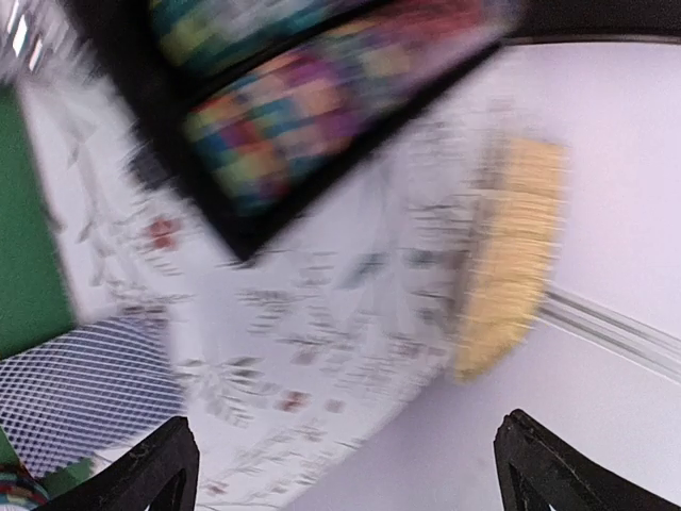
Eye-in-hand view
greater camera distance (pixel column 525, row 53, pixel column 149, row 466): Pixel column 525, row 53
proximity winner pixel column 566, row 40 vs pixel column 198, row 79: Pixel column 198, row 79
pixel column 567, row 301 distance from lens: 369 millimeters
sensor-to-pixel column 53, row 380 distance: 100 millimeters
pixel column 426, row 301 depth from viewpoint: 241 millimeters
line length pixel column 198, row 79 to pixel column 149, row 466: 99 millimeters
